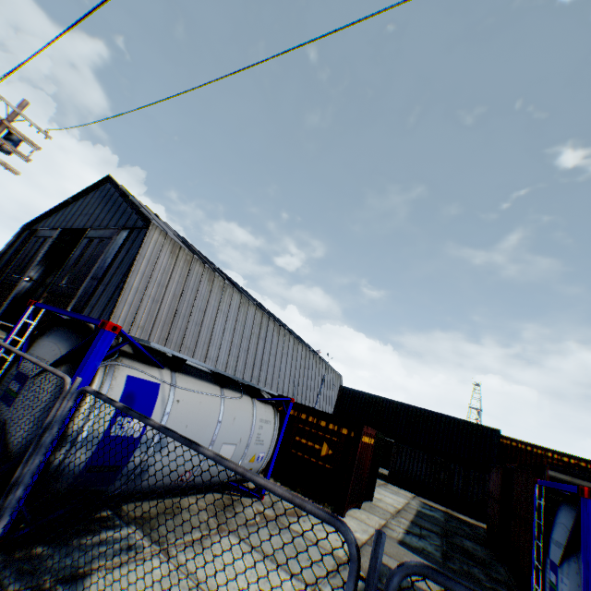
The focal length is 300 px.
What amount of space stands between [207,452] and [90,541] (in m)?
3.84

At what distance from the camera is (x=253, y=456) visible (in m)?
8.35

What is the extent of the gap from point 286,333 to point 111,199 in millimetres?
23895

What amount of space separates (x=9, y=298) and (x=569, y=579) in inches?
1419

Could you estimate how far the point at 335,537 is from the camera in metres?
7.94

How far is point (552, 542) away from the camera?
502 centimetres

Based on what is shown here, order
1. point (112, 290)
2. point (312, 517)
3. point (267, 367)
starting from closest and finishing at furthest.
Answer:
point (312, 517), point (112, 290), point (267, 367)

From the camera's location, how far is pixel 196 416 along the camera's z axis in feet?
20.9

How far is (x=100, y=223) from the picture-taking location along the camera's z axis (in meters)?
25.4

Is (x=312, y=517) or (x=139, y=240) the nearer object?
(x=312, y=517)

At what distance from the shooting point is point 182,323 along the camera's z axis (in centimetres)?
2275

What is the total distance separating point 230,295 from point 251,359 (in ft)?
23.6

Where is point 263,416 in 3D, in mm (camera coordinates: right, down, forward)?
(-945, 3602, 8766)

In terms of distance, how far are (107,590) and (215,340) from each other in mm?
22831

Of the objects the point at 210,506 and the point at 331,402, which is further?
the point at 331,402

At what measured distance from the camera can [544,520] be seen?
559 cm

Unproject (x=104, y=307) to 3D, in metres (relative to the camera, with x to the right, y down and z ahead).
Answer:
(-12.40, 0.75, 19.22)

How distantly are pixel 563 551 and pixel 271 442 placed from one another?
668 cm

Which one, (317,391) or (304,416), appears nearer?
(304,416)

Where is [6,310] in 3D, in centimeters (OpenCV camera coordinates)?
(-3303, 174, 3372)

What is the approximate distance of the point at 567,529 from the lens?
4715mm

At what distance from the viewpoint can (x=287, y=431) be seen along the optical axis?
12062mm

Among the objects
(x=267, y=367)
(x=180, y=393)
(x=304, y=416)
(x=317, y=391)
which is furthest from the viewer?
(x=317, y=391)
